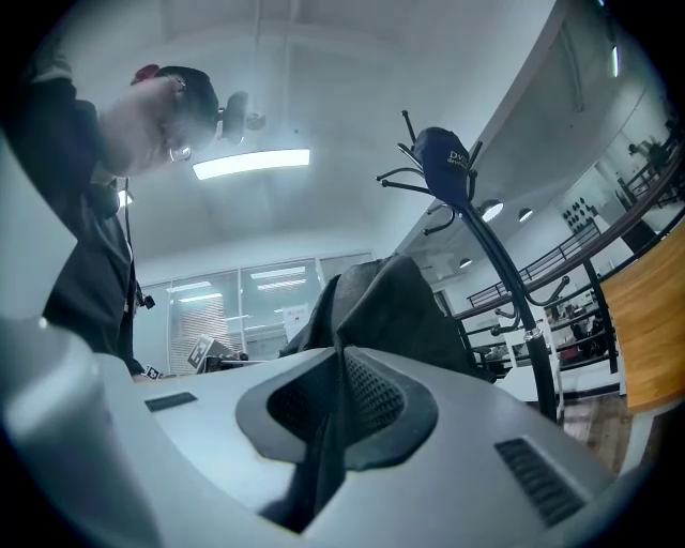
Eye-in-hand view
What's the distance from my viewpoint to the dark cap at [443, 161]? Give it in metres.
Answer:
0.290 m
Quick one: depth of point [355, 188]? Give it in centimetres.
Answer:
259.3 cm
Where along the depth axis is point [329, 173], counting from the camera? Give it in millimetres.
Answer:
2287 mm
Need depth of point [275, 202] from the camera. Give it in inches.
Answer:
90.0 in
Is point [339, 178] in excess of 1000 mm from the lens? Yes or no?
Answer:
Yes
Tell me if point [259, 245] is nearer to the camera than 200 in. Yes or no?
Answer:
Yes
